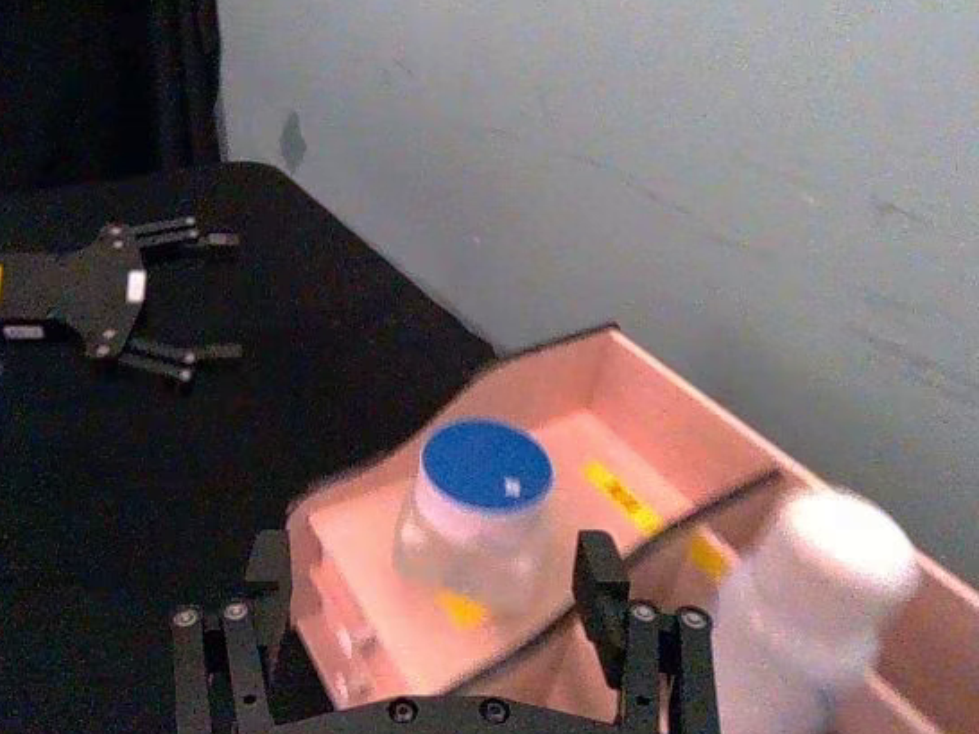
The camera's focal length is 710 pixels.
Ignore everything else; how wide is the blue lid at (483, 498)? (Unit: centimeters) 4.8 cm
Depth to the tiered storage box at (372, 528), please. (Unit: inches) 12.6 in
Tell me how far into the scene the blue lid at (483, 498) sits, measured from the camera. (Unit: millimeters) 250 mm
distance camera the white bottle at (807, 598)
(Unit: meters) 0.194 m
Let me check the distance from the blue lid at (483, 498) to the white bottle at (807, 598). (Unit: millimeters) 102 mm
